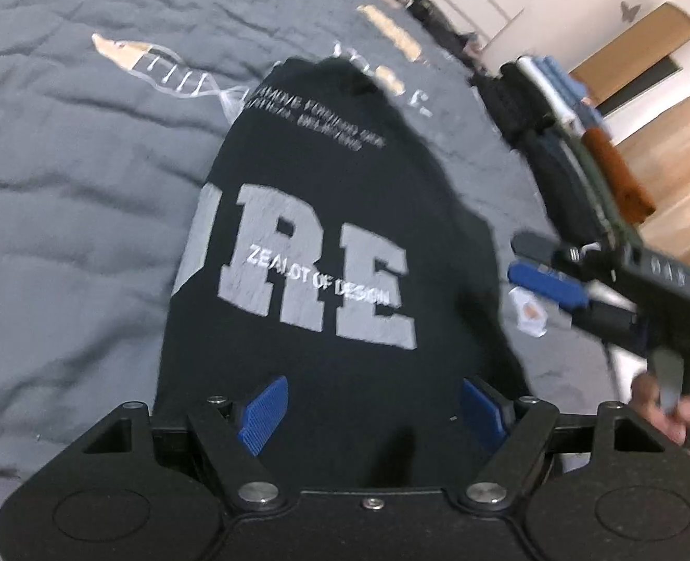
Is the surface at column 434, row 305 farther from the camera than the surface at column 230, row 329, or is it the other way around?
(A) the surface at column 230, row 329
(B) the surface at column 434, row 305
B
Is the surface at column 220, row 168 farther from the camera than the surface at column 648, row 175, or is it the other way around?
(A) the surface at column 220, row 168
(B) the surface at column 648, row 175
B
Is the surface at column 449, row 129 farther from the camera than the surface at column 669, row 158, or is it the other way around?
(A) the surface at column 669, row 158
(B) the surface at column 449, row 129
A
If I'm looking through this camera, how far away is the surface at column 494, row 434?
(A) 0.18m
(B) 0.10m
(C) 0.05m
B
What is the direct line distance between the surface at column 648, row 175 and the surface at column 230, row 329?
(A) 1.96m
(B) 3.14m
A
In three-dimensional space, how far apart are the surface at column 494, row 434 and the surface at column 220, row 168?
(A) 0.32m
(B) 0.06m
(C) 0.10m
(D) 0.18m
D
I'm wondering how far the surface at column 449, row 129 is from the surface at column 669, row 158.
(A) 14.58m
(B) 6.88m
(C) 3.25m
(D) 1.53m
D
